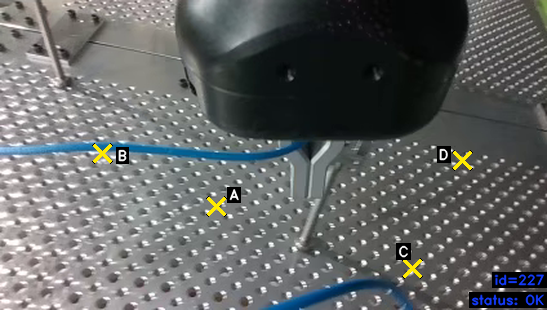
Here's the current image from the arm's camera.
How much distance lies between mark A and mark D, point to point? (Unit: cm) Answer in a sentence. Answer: A straight line from mark A to mark D would be 27.2 cm long.
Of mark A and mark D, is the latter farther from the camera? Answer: Yes.
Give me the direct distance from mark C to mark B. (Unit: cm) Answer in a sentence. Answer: Mark C and mark B sit about 29.8 cm from each other.
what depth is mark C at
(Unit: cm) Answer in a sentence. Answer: Mark C lies at roughly 33.2 cm from the camera.
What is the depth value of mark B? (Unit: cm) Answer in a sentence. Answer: The estimated depth of mark B from the camera is 37.0 cm.
